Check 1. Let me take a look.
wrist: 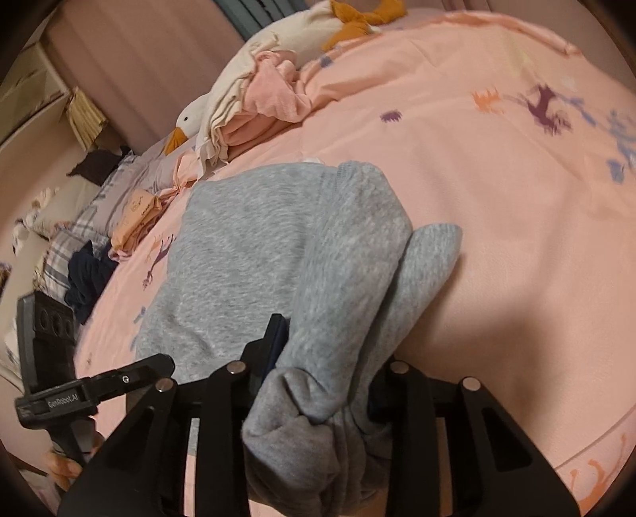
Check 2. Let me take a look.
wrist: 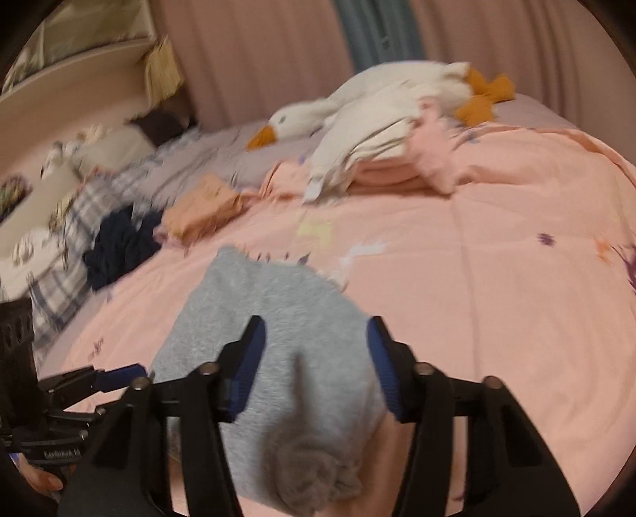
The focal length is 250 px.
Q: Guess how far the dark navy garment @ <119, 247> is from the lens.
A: 43 centimeters
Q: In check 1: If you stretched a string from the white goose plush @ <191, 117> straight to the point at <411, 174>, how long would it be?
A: 85 centimeters
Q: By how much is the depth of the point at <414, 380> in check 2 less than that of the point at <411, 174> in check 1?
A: 10 centimeters
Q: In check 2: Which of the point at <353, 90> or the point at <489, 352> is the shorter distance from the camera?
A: the point at <489, 352>
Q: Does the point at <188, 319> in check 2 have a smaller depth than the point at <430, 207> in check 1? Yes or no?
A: no
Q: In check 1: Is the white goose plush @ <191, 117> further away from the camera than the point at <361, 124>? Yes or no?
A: yes
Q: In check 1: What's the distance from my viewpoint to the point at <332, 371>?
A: 7 centimeters
